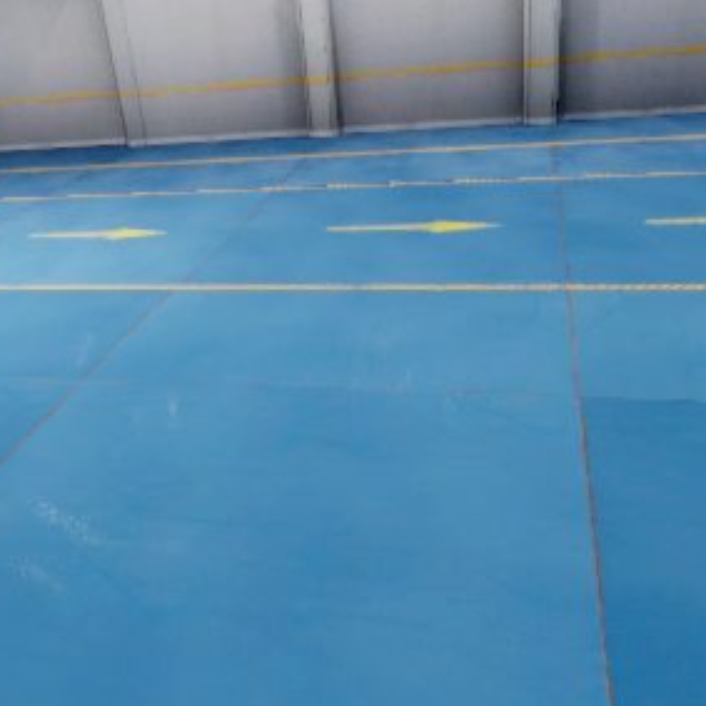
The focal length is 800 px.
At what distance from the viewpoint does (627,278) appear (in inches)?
306

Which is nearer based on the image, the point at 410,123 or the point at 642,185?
the point at 642,185

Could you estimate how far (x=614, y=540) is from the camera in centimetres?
451

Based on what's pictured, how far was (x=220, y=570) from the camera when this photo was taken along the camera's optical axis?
14.6 ft

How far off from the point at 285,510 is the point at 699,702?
2375 mm

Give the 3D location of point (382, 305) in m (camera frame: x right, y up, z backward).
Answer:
(0.25, 0.45, -7.62)

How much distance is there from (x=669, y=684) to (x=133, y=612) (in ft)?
8.56

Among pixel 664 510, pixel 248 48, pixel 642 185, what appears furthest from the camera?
pixel 248 48

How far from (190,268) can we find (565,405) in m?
4.84

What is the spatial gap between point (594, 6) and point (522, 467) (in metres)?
10.8

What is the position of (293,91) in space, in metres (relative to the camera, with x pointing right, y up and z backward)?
(-1.18, 4.94, -14.90)

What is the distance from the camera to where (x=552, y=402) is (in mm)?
5834

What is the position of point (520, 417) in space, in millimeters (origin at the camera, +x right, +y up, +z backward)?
(1137, -447, -5685)

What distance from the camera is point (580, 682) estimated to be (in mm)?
3685

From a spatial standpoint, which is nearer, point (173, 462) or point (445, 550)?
point (445, 550)

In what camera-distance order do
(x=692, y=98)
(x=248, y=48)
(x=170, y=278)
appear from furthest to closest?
(x=248, y=48)
(x=692, y=98)
(x=170, y=278)

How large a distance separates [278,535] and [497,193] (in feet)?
23.4

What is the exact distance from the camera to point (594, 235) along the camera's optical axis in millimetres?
8888

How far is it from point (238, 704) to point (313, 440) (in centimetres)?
220

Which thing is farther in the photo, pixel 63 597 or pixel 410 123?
pixel 410 123

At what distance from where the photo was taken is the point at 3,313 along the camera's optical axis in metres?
8.22

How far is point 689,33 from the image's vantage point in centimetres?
1335

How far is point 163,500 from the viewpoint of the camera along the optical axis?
200 inches
